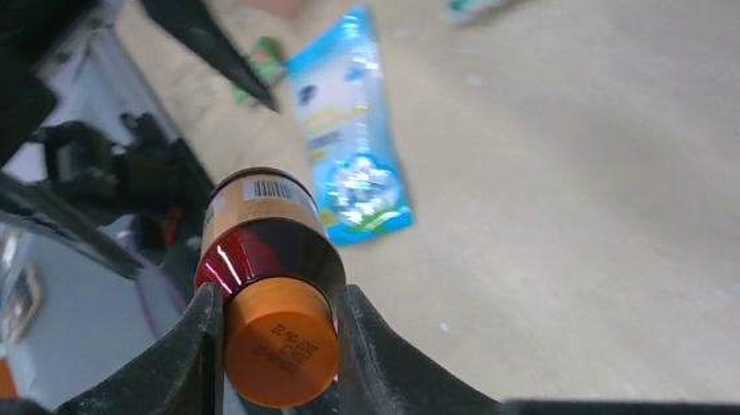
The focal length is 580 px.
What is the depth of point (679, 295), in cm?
29.1
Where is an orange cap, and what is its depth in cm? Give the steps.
Position in the image: (282, 344)
Edges: (280, 277), (280, 407)
Apparent size = 407 − 277 = 130 px
Physical size ≈ 3.1 cm
Depth = focal length × physical size / apparent size = 580 × 3.1 / 130 = 13.8 cm
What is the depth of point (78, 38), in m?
0.238
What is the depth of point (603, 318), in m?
0.317
